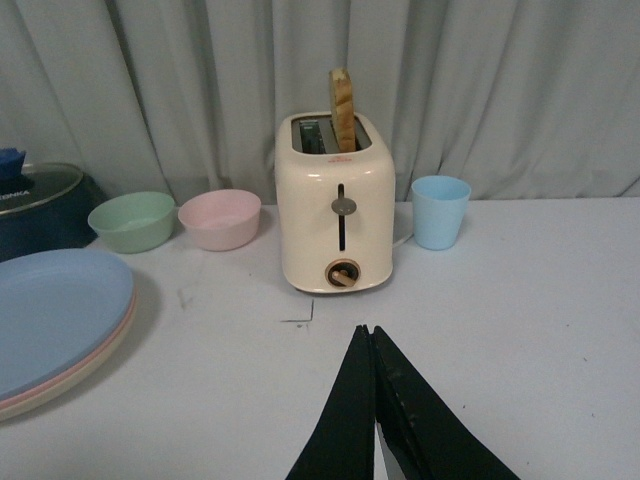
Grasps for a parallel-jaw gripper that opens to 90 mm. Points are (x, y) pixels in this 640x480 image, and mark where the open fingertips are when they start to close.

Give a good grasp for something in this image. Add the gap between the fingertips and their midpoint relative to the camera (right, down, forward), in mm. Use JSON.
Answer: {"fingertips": [[403, 211], [470, 220]], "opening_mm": 86, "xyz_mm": [151, -38, 523]}

